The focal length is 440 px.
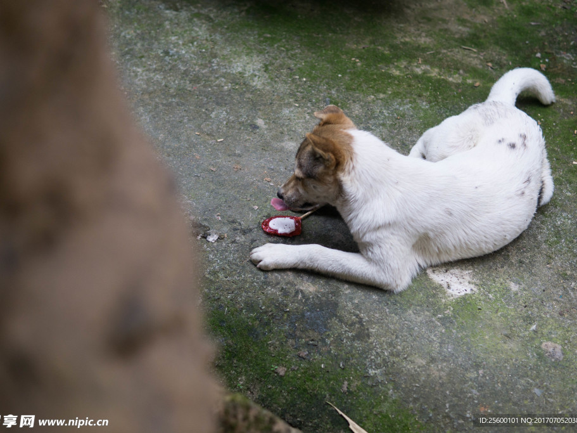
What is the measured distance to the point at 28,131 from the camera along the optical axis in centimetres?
81

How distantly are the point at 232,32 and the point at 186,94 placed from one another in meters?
1.40

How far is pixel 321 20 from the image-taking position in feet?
21.1

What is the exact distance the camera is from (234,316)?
3198 mm

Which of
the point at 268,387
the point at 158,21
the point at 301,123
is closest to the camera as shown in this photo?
the point at 268,387

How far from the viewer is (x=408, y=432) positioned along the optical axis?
9.20 feet

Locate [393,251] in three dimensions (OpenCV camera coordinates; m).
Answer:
(0.82, 0.27, 3.46)

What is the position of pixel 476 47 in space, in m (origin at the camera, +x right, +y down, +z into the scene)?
(2.74, -2.46, 6.38)

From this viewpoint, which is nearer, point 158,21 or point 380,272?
point 380,272

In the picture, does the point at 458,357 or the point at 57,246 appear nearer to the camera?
the point at 57,246

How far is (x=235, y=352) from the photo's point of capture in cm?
304

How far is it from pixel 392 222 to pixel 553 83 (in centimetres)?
422

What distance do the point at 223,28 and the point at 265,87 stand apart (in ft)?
4.49

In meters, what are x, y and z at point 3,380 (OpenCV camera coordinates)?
(-0.50, 0.29, 0.79)

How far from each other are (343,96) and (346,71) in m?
0.54

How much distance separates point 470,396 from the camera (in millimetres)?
2958

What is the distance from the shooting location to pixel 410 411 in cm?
288

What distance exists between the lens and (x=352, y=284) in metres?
3.57

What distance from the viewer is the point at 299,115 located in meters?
5.05

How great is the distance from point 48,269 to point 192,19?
20.0 ft

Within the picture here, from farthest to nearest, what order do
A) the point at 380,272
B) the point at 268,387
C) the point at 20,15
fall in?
1. the point at 380,272
2. the point at 268,387
3. the point at 20,15

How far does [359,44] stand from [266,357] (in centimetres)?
473
